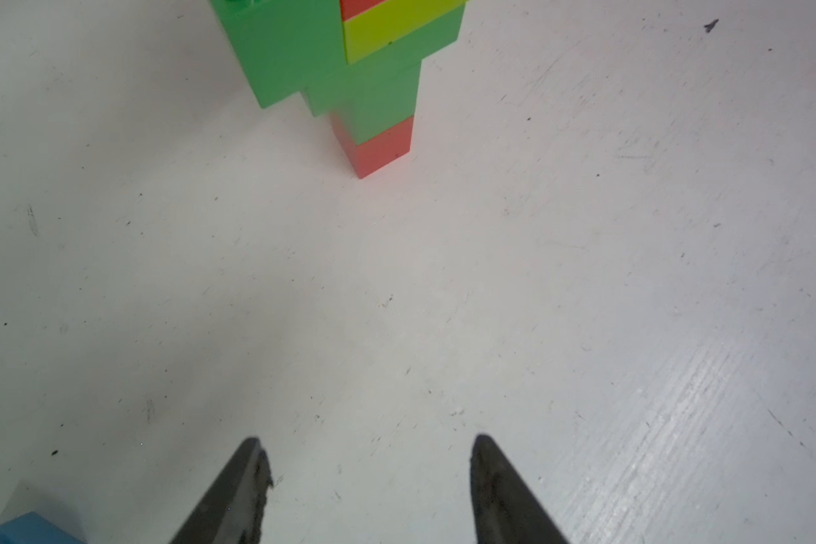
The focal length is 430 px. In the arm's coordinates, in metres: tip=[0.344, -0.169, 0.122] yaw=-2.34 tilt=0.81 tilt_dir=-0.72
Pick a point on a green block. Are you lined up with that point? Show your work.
Green block: pixel (280, 9)
Where the gripper would land if lowered straight down: (384, 413)
Gap right in the picture ≈ -0.020 m
Gap up in the picture ≈ 0.092 m
Picture right, in the arm's axes = (cos(yaw), sin(yaw)) = (cos(-2.34), sin(-2.34)) = (-0.696, -0.718)
Picture up, in the arm's axes = (-sin(yaw), cos(yaw)) = (0.718, -0.696)
Move = gap right * picture right + gap up * picture up = -0.020 * (-0.696, -0.718) + 0.092 * (0.718, -0.696) = (0.080, -0.050) m
Goal = tip + move = (0.344, -0.169) + (0.080, -0.050) = (0.424, -0.219) m
Distance to move = sqrt(0.080^2 + (-0.050)^2) = 0.094 m
Lined up (within 0.02 m)? 0.094 >= 0.02, so no
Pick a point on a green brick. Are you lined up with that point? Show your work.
Green brick: pixel (425, 47)
Where the gripper would land if lowered straight down: (384, 413)
Gap right in the picture ≈ 0.018 m
Gap up in the picture ≈ 0.119 m
Picture right, in the arm's axes = (cos(yaw), sin(yaw)) = (cos(-2.34), sin(-2.34)) = (-0.696, -0.718)
Picture up, in the arm's axes = (-sin(yaw), cos(yaw)) = (0.718, -0.696)
Move = gap right * picture right + gap up * picture up = 0.018 * (-0.696, -0.718) + 0.119 * (0.718, -0.696) = (0.073, -0.096) m
Goal = tip + move = (0.344, -0.169) + (0.073, -0.096) = (0.417, -0.265) m
Distance to move = sqrt(0.073^2 + (-0.096)^2) = 0.121 m
Lined up (within 0.02 m)? 0.121 >= 0.02, so no
